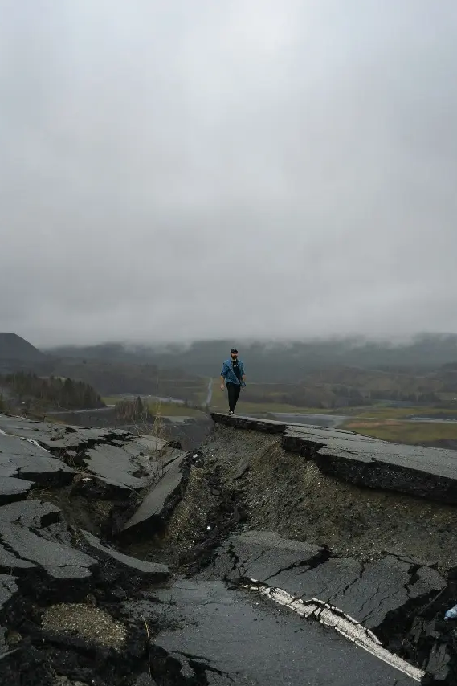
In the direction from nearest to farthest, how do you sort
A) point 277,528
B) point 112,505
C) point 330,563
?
point 330,563 < point 277,528 < point 112,505

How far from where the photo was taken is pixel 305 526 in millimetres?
6479

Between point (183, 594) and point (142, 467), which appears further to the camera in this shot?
point (142, 467)

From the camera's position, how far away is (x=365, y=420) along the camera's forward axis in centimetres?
3398

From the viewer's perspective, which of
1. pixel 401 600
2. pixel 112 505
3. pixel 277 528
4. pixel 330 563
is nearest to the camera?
pixel 401 600

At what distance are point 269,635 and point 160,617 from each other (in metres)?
0.98

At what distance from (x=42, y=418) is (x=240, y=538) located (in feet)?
47.0

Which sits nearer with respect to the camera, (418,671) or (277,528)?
(418,671)

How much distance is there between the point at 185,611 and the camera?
173 inches

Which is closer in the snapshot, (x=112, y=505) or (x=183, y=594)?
(x=183, y=594)

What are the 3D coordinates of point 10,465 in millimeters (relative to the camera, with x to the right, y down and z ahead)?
(-3968, 2246, 8396)

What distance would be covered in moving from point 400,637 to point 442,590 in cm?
70

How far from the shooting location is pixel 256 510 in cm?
759

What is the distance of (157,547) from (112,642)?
3.31 m

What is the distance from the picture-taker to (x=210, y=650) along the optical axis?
12.2ft

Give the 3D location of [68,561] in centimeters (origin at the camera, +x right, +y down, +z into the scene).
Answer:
(-154, 212, 447)

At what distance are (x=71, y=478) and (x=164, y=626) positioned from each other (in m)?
4.65

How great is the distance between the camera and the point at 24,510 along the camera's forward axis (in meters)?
5.93

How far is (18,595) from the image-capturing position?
3.67 metres

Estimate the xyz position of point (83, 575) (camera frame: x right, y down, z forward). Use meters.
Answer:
(-1.33, 2.14, 4.26)

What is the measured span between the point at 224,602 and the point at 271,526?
2.24m

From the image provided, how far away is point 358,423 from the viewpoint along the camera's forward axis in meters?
29.8

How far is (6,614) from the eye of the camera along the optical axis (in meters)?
3.36
